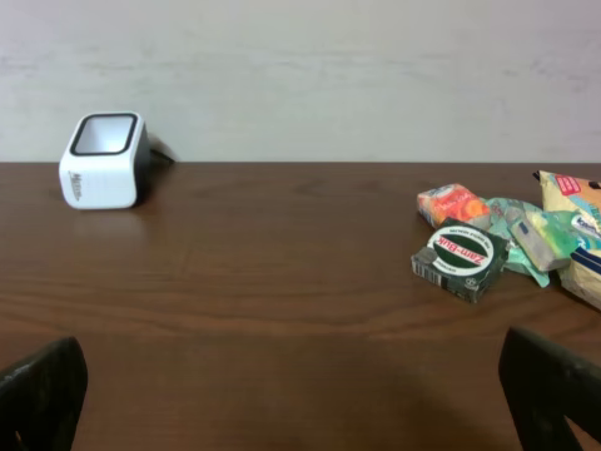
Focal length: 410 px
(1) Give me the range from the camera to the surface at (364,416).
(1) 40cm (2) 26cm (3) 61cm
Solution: 2
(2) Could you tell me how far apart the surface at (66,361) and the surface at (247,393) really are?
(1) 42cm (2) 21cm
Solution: 2
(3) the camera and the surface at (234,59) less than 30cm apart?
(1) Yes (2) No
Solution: 2
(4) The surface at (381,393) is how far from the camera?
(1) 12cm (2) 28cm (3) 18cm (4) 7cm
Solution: 2
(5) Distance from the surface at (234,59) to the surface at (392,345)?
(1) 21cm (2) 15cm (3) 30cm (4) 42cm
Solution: 4
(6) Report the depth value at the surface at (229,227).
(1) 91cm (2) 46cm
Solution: 2
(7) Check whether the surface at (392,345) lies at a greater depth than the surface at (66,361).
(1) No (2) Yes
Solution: 2
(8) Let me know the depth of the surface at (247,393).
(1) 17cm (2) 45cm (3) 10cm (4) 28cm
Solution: 4
